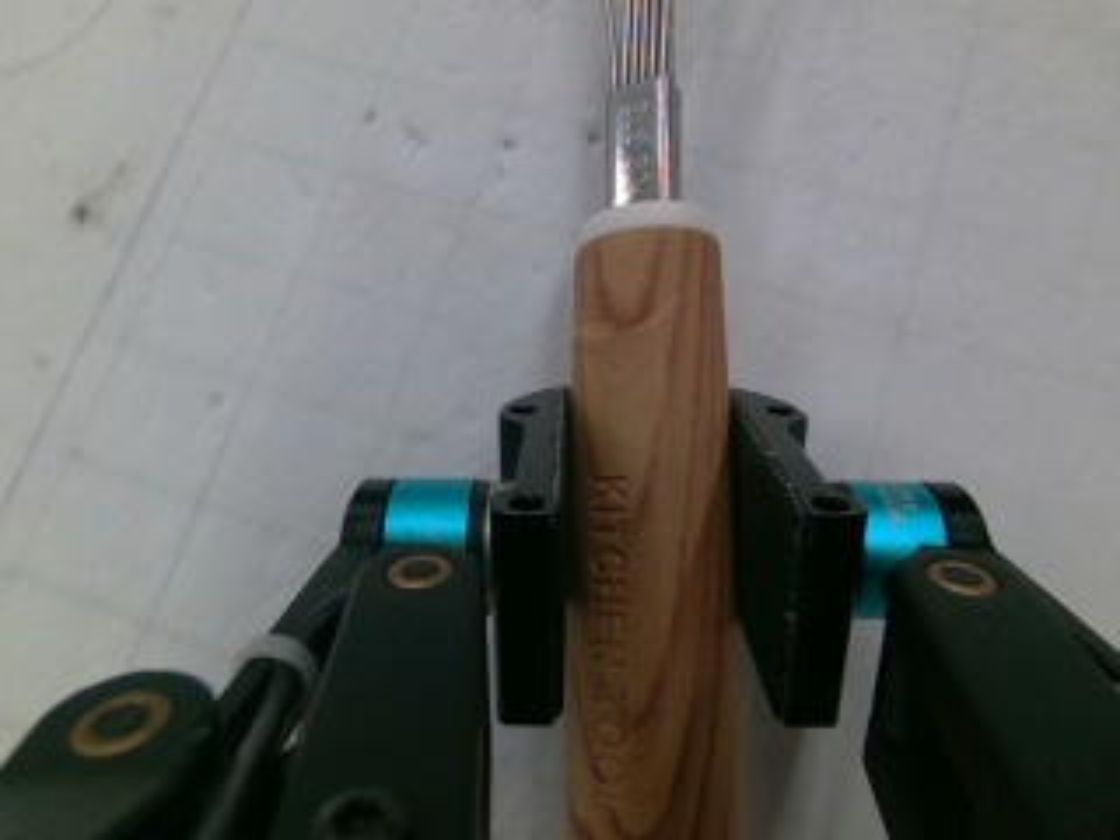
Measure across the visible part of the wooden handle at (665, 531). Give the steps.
True span: about 1.6 cm
Opposite edges: (579, 531), (729, 531)
Span in pixels = 729 - 579 = 150 px
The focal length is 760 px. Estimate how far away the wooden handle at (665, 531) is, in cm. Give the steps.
Depth = focal length * true span / span in pixels = 760 * 1.6 / 150 = 8.1 cm
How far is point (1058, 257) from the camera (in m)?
0.12
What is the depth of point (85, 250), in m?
0.13
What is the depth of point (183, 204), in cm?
12.9
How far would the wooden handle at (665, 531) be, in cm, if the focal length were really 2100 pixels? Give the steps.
Depth = focal length * true span / span in pixels = 2100 * 1.6 / 150 = 22.4 cm
